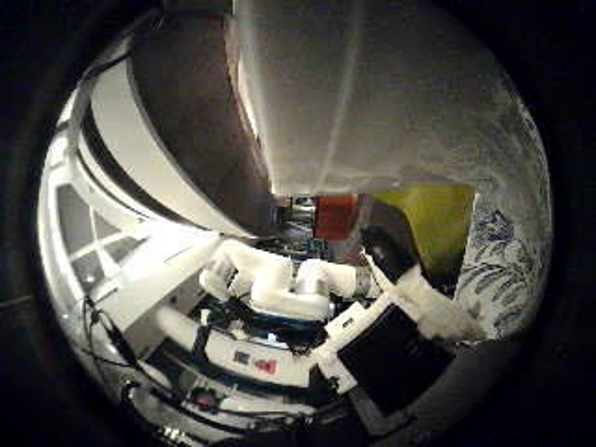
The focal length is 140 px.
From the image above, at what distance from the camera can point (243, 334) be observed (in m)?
0.236

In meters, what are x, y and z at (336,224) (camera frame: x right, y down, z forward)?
(0.813, 0.093, 2.796)

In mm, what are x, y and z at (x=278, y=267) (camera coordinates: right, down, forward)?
(-45, 123, 353)

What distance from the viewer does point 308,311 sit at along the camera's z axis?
28.9cm

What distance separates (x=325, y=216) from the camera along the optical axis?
9.054 feet

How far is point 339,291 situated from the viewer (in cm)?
36.0

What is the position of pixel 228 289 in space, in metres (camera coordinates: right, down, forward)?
(-0.203, 0.209, 0.372)

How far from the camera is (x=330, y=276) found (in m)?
0.368

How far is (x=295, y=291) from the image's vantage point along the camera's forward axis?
0.340 metres

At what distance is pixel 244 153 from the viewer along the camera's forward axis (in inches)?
101.81

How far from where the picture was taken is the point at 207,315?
0.229 meters

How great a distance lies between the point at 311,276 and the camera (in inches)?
13.92

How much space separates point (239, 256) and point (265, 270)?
3.67 inches
